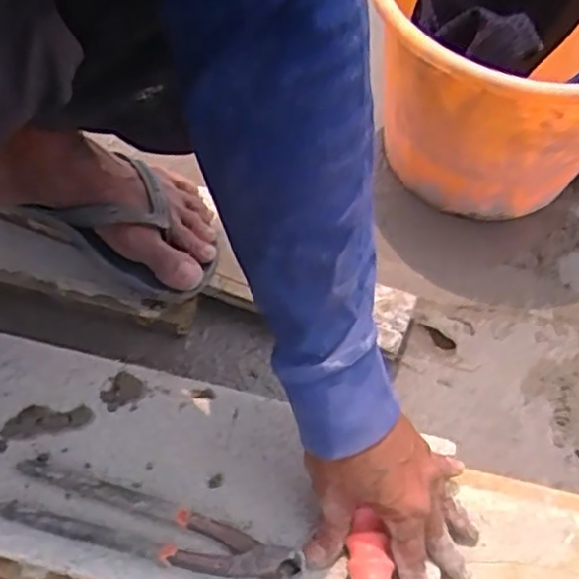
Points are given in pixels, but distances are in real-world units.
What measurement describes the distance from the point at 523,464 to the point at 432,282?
7.70 inches

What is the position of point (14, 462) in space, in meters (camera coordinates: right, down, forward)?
(-0.210, 0.132, 0.533)

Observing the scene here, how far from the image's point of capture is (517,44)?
569mm

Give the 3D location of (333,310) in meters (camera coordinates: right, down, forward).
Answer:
(0.026, 0.012, 0.419)

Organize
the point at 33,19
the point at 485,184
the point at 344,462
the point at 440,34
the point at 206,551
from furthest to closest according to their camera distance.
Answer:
the point at 485,184, the point at 440,34, the point at 206,551, the point at 344,462, the point at 33,19

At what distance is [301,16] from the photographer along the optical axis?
322 mm

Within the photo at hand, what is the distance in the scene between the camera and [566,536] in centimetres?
55.6

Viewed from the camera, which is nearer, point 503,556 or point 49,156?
point 503,556

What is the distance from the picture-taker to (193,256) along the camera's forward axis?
0.629m

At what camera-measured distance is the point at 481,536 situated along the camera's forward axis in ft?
1.787

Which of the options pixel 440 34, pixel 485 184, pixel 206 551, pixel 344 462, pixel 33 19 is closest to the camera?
pixel 33 19

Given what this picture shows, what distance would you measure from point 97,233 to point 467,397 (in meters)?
0.353

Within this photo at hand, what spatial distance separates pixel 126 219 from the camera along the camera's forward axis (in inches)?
23.89

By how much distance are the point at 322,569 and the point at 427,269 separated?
1.080ft

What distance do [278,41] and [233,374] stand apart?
35.5 centimetres

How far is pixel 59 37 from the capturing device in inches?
17.17

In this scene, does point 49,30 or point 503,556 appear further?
point 503,556

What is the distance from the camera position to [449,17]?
59.9 centimetres

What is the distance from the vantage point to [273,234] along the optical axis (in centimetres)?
39.9

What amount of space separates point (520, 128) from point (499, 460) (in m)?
0.279

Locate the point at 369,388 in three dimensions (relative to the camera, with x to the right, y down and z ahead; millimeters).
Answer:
(51, 63, 456)

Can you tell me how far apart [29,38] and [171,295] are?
0.252m

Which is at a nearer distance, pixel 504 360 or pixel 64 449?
pixel 64 449
